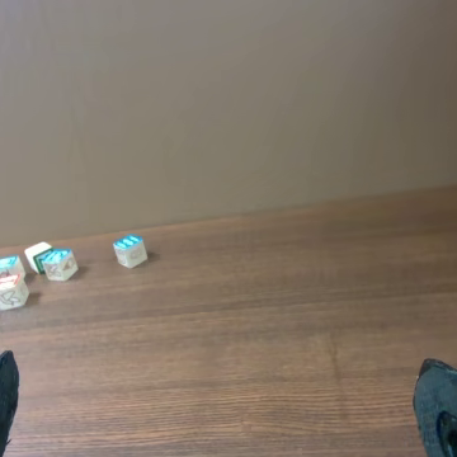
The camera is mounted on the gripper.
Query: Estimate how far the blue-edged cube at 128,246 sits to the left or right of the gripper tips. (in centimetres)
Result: 11.6 cm to the left
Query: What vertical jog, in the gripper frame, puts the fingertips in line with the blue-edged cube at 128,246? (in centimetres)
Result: 17.1 cm down
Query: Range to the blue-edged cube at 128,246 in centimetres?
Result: about 52.8 cm
